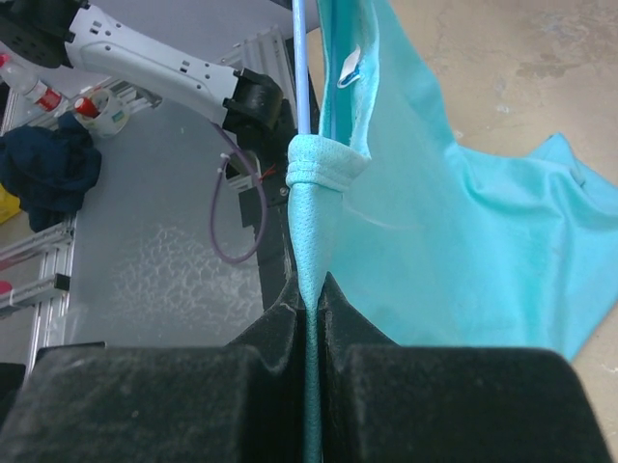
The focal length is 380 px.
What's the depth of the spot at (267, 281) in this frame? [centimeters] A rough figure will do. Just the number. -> 55
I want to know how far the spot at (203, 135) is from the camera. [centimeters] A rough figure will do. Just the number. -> 71
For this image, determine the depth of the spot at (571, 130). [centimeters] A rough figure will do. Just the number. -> 47
